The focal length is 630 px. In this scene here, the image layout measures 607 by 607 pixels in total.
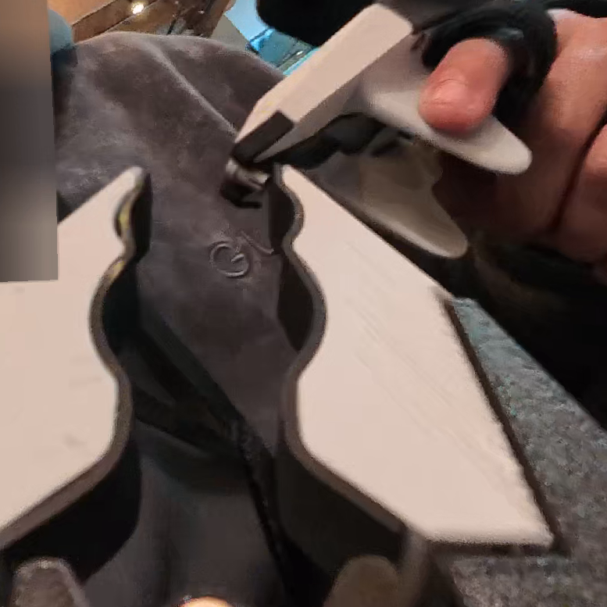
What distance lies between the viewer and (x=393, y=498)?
0.234 feet

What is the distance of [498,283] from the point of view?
30.1 centimetres

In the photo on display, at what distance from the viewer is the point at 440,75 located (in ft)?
0.538

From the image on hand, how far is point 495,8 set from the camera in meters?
0.175
